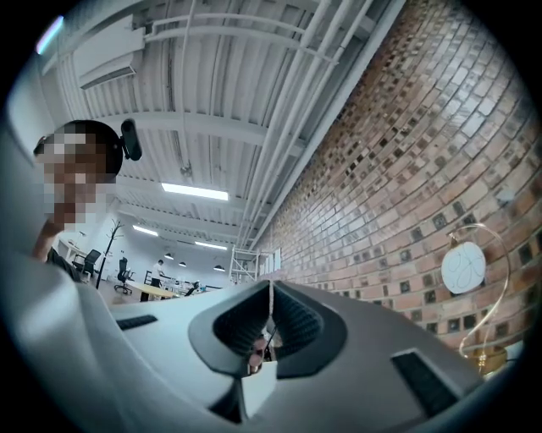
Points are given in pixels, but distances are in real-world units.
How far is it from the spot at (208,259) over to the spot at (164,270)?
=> 1.69 m
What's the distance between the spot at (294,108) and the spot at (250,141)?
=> 0.69 m
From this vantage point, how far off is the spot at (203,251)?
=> 4.18 m
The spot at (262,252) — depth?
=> 2.73 m
